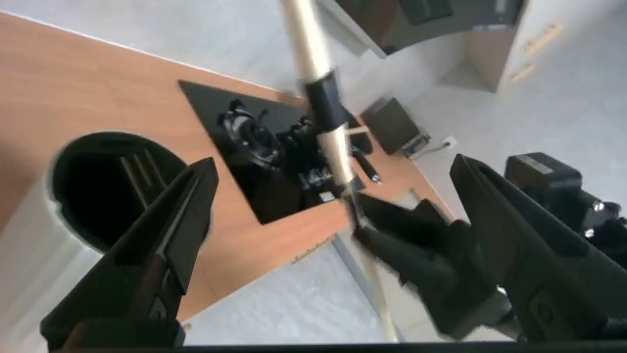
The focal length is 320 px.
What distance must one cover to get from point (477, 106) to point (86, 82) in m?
1.89

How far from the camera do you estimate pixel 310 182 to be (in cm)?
94.7

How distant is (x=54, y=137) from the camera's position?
434 millimetres

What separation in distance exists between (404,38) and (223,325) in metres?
1.32

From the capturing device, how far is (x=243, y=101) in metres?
0.93

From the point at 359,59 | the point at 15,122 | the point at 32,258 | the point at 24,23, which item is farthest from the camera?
the point at 359,59

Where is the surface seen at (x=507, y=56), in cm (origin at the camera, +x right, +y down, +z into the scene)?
(78.6, -50.1, 125.6)

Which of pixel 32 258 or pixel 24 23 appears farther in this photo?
pixel 24 23

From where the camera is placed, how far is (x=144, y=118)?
59.3 centimetres

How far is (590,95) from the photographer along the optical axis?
5.267ft

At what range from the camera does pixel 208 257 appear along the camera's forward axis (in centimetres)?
51.5

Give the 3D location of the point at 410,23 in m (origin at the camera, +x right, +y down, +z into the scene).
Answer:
(0.297, -0.475, 0.945)

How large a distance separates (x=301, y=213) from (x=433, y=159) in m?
1.38

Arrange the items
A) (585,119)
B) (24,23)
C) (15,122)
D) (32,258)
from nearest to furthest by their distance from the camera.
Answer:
(32,258) → (15,122) → (24,23) → (585,119)

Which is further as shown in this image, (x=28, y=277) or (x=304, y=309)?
(x=304, y=309)

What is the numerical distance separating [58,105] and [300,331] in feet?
5.20

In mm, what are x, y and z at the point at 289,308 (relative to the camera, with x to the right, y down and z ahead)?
(-121, 690, 1731)

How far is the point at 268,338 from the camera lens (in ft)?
4.95

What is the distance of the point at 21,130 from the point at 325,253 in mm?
1964

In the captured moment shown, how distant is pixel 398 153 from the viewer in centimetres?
184.2

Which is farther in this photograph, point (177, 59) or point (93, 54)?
point (177, 59)

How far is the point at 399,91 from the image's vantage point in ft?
5.78

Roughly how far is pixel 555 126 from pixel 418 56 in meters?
0.87
